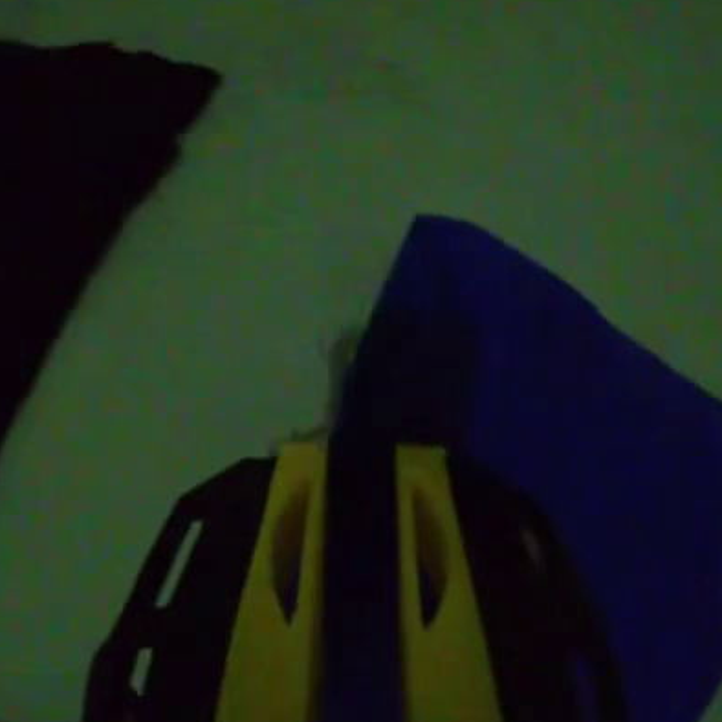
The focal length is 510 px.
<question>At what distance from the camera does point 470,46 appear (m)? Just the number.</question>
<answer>0.287</answer>
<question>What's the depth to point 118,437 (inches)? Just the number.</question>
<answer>9.7</answer>
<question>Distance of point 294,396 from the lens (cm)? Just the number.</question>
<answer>24.2</answer>
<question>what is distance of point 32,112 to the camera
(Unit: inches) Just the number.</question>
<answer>10.6</answer>
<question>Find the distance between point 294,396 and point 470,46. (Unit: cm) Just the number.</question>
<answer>23.7</answer>
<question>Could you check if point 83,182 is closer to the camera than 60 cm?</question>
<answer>yes</answer>
